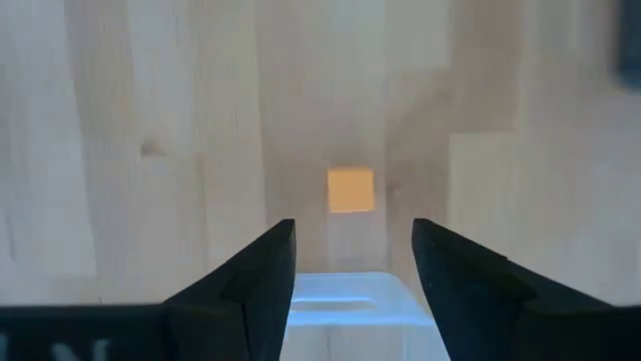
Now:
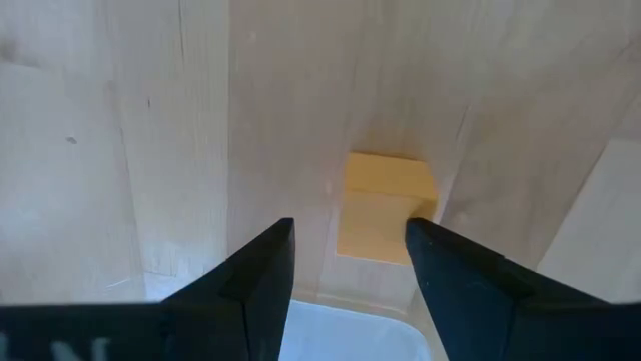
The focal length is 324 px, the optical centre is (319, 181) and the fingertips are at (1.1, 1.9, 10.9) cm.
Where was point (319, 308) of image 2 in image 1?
[325, 276]
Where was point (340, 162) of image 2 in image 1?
[323, 177]
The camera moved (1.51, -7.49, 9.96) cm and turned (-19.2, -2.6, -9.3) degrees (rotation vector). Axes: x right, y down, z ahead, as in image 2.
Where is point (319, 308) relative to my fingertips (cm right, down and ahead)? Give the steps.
Match in image 1: (325, 276)
Lens distortion: small
Corrected for the turn = (325, 276) rotated by (19.2, 2.6, 9.3) degrees = (333, 166)
Shift in y = 166 - 308 = -142 px
Pixels from centre = 166 - 181 = -15 px
Depth = (focal length * move down - pixels from centre * move ahead) / shift = (324 * (-7.49) - (-15) * 9.96) / (-142) = (-2426.76 - (-149.4)) / (-142) = -2277.36 / (-142) = 16.0 cm
Right of the camera = (x - centre x) * depth / focal length = (319 - 319) * 16.0 / 324 = 0.0 cm
Down from the camera = (y - centre y) * depth / focal length = (308 - 181) * 16.0 / 324 = 6.3 cm
Offset = (right, down, depth) - fingertips = (0.0, 6.3, 16.0) - (1.1, 1.9, 10.9) = (-1.1, 4.4, 5.1) cm
Between the fingers? no
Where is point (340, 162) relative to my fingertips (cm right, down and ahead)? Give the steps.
Match in image 1: (323, 177)
Lens distortion: small
Corrected for the turn = (323, 177) rotated by (19.2, 2.6, 9.3) degrees = (348, 66)
Shift in y = 66 - 162 = -96 px
Pixels from centre = 66 - 181 = -115 px
Depth = (focal length * move down - pixels from centre * move ahead) / shift = (324 * (-7.49) - (-115) * 9.96) / (-96) = (-2426.76 - (-1145.4)) / (-96) = -1281.36 / (-96) = 13.3 cm
Right of the camera = (x - centre x) * depth / focal length = (340 - 319) * 13.3 / 324 = 0.9 cm
Down from the camera = (y - centre y) * depth / focal length = (162 - 181) * 13.3 / 324 = -0.8 cm
Offset = (right, down, depth) - fingertips = (0.9, -0.8, 13.3) - (1.1, 1.9, 10.9) = (-0.2, -2.7, 2.4) cm
Between the fingers? no
